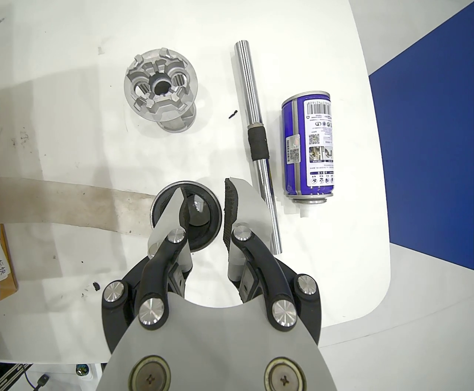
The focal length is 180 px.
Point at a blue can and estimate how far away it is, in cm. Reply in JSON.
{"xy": [308, 167], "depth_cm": 15.1}
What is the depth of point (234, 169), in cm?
19.4
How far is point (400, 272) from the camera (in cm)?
84.5
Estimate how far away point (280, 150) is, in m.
0.19
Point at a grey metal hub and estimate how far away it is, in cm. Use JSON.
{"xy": [160, 83], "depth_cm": 14.3}
